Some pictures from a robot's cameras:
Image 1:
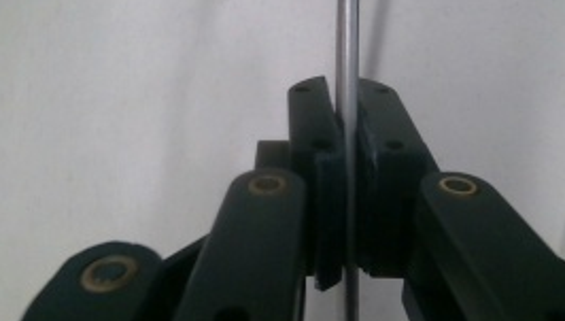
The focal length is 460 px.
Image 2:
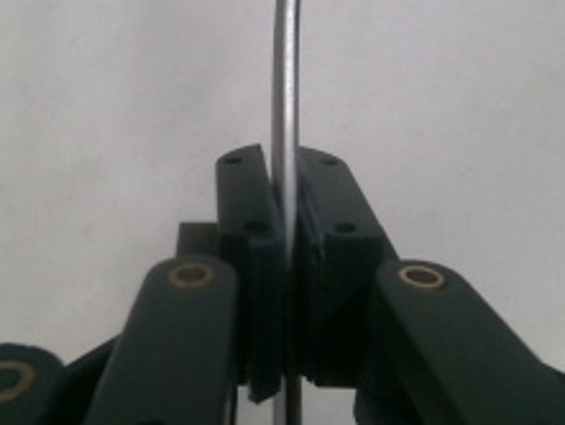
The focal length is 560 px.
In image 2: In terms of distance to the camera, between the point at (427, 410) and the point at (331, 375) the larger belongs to the point at (331, 375).
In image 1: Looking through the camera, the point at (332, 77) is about 147 mm away.
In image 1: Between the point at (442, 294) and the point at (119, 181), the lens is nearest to the point at (442, 294).
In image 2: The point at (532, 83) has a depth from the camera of 172 mm.
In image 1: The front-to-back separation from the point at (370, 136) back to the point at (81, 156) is 57 mm.
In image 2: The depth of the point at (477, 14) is 168 mm.
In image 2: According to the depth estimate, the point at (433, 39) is 163 mm from the camera.
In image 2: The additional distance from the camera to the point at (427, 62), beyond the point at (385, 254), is 75 mm.
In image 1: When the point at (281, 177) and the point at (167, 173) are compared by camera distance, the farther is the point at (167, 173).
